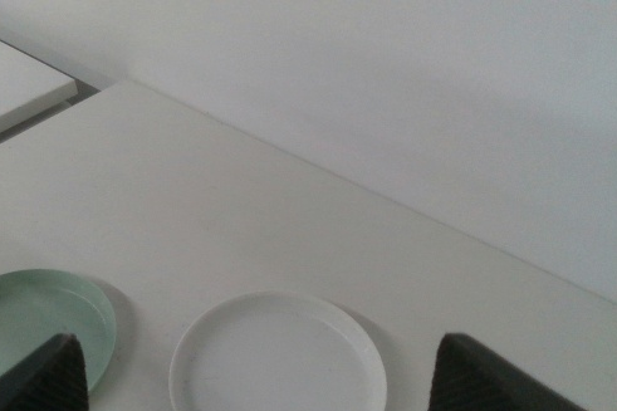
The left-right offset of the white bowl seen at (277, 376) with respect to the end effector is 35 millimeters to the right.
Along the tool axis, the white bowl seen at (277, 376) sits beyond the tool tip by 341 millimeters.
